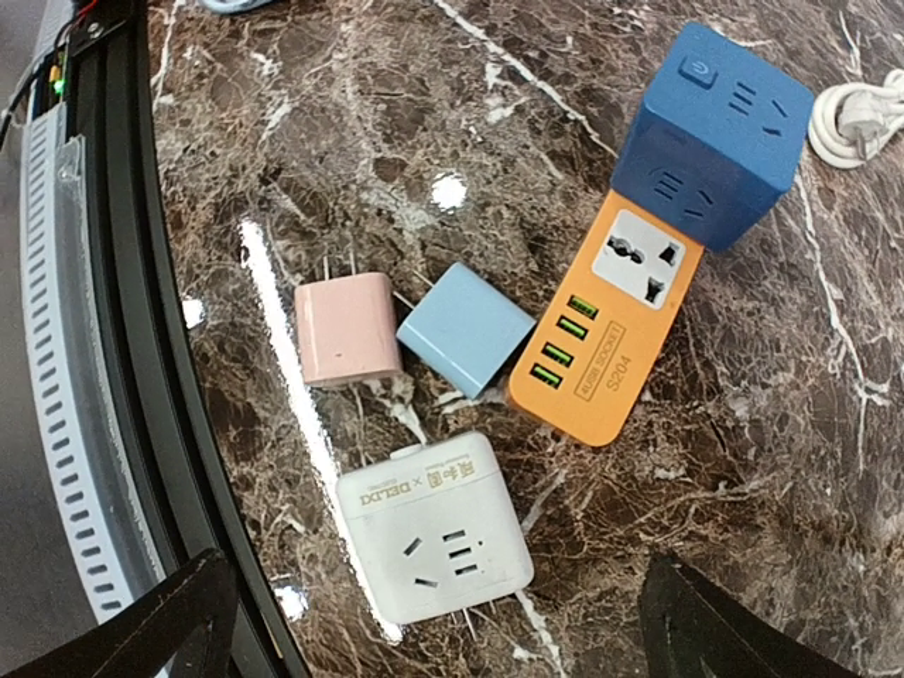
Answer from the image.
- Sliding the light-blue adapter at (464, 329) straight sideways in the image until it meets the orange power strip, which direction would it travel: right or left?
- Right.
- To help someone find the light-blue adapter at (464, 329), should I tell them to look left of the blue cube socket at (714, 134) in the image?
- Yes.
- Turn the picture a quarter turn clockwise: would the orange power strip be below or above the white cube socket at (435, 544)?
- Below.
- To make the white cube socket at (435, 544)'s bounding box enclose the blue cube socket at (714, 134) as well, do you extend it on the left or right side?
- Right.
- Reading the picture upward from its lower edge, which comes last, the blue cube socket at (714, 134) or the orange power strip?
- The blue cube socket.
